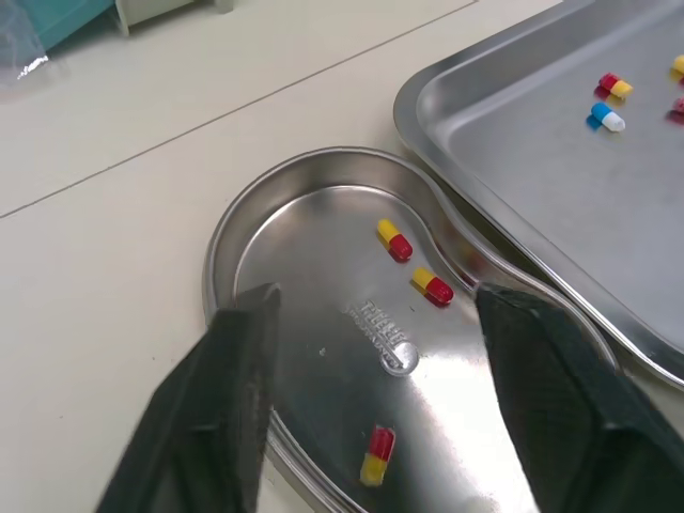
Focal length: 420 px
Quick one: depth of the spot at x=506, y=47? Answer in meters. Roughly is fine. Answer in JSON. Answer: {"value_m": 0.25}
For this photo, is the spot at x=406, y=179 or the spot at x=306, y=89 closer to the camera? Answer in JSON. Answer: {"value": "spot at x=406, y=179"}
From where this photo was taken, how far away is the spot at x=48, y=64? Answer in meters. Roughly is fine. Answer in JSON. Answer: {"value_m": 0.29}
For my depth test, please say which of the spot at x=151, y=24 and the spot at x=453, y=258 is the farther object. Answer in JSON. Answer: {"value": "spot at x=151, y=24"}
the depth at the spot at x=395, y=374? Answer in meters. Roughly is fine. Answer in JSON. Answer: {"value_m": 0.17}
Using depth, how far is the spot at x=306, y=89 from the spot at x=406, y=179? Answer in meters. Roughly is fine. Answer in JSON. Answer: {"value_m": 0.11}
